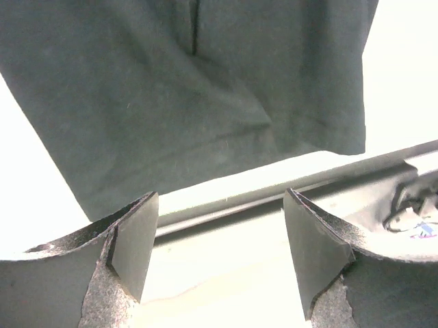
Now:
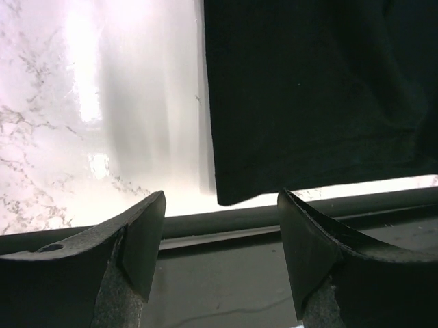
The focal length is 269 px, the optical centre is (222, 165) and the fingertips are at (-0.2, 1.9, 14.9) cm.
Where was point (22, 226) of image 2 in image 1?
out of view
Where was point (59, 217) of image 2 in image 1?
out of view
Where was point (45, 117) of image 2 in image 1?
out of view
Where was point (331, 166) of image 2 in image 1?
[197, 167]
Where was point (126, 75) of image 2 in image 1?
out of view
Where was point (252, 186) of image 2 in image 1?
[115, 202]
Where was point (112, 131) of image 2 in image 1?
out of view
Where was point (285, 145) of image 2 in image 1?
[139, 160]
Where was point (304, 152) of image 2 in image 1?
[163, 162]
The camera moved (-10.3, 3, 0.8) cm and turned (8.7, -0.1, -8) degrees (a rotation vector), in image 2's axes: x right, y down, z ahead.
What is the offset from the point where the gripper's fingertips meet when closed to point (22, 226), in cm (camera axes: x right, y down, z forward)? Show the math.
Same point in image 1: out of view, so can't triangulate
Depth by eye ≈ 16.1 cm
Right of the camera ≈ -12.2 cm
Down from the camera ≈ 3.7 cm
From the fingertips = (right, down, depth) - fingertips = (-12.2, 3.7, 16.1) - (-0.2, 1.9, 14.9) = (-12.0, 1.8, 1.2) cm
If I closed now, would that point be between the fingertips? no
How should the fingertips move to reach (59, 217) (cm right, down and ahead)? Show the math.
Same point in image 1: out of view, so can't triangulate
Depth by eye ≈ 16.5 cm
Right of the camera ≈ -10.1 cm
Down from the camera ≈ 3.3 cm
From the fingertips = (right, down, depth) - fingertips = (-10.1, 3.3, 16.5) - (-0.2, 1.9, 14.9) = (-9.9, 1.4, 1.6) cm
If I closed now, would that point be between the fingertips? no
